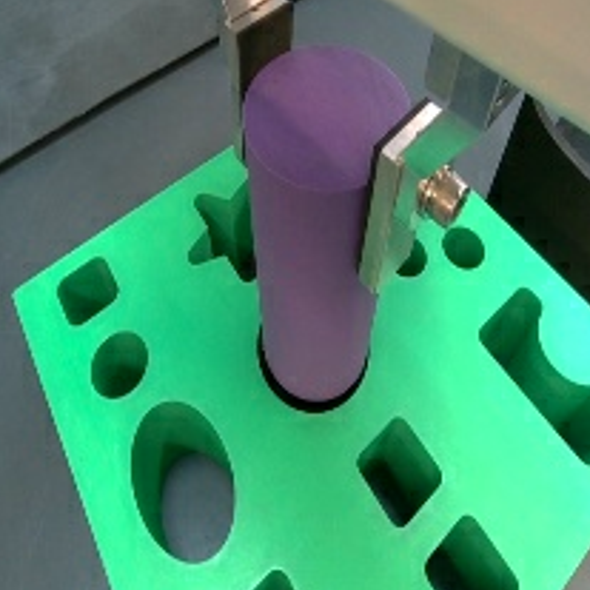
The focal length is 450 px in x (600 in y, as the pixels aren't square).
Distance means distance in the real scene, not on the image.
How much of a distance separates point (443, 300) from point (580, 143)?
0.20 meters

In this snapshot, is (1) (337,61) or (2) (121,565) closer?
(1) (337,61)

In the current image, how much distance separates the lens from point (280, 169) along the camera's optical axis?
0.387 ft

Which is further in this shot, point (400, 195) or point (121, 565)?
point (121, 565)

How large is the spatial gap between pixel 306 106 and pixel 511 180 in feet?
0.70

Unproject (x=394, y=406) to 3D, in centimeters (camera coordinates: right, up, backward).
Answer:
(4.4, -3.7, -20.0)

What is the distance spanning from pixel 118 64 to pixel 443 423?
12.94 inches

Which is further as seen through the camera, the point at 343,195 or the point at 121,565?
the point at 121,565

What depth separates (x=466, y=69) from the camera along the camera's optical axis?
93mm

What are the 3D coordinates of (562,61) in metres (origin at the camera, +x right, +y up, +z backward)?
(0.035, 0.023, -0.058)

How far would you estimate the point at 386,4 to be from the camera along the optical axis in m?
0.43

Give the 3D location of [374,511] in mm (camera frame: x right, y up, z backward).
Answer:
(32, -65, -180)

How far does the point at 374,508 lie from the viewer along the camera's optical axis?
0.18 m

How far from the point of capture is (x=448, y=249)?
0.25 metres

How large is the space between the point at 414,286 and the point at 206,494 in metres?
0.13

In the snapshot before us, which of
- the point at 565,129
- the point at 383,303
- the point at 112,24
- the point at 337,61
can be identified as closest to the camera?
the point at 337,61

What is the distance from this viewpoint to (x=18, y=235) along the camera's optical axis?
12.12 inches

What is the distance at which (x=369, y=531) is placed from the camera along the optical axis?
17.7 cm

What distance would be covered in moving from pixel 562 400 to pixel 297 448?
0.430ft

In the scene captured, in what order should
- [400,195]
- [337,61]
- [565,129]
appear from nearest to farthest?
[400,195] → [337,61] → [565,129]

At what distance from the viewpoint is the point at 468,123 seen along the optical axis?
0.10 m

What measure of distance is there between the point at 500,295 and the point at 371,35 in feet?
0.84

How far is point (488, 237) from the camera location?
24.1 cm
